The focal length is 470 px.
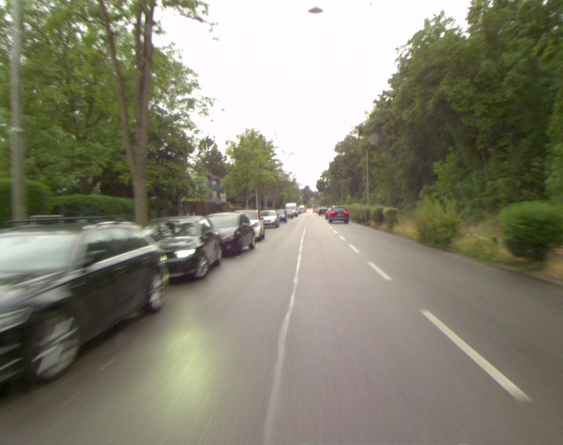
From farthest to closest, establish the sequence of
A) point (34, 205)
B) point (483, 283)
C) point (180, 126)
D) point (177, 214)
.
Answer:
point (177, 214) > point (180, 126) > point (34, 205) > point (483, 283)

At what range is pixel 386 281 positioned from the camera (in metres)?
9.92

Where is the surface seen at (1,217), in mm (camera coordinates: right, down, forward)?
(-8604, -159, 15041)

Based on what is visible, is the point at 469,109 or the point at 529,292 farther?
the point at 469,109

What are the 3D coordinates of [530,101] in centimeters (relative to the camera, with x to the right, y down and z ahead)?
(1587, -767, 2882)

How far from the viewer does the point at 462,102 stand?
28.5 meters

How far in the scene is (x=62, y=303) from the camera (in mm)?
4940

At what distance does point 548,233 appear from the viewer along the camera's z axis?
10011 mm

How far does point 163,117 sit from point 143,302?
2301cm

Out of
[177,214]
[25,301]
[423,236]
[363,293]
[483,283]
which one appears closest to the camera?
[25,301]

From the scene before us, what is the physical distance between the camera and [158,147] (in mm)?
30174

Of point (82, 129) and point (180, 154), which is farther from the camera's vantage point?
point (180, 154)

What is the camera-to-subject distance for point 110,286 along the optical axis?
5829mm

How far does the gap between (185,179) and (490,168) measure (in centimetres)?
2028

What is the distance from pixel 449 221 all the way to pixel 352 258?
4219 mm

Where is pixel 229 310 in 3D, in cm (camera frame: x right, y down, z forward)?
(-83, 144, 781)

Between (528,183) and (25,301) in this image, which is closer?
(25,301)

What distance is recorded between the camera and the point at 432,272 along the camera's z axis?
11.2 meters

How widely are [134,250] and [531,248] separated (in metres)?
8.47

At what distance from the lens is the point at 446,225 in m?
16.2

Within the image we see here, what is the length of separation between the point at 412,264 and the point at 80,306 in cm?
955

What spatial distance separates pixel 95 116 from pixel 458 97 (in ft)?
77.1

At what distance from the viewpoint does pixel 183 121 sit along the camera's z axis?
28897 millimetres
